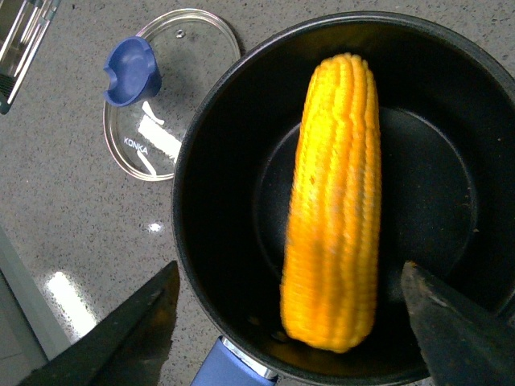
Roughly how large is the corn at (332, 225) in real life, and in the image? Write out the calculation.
True size ≈ 16.0 cm
Edge pixels: (324, 350), (345, 53)
Apparent size = √((345 - 324)² + (350 - 53)²) = 298 px
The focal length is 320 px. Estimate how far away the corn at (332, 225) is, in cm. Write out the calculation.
Distance = focal length × true size / apparent size = 320 × 16.0 / 298 = 17.2 cm
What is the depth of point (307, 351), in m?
0.164
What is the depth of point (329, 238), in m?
0.165
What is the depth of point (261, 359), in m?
0.151
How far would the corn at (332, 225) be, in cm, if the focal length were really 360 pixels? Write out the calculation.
Distance = focal length × true size / apparent size = 360 × 16.0 / 298 = 19.3 cm
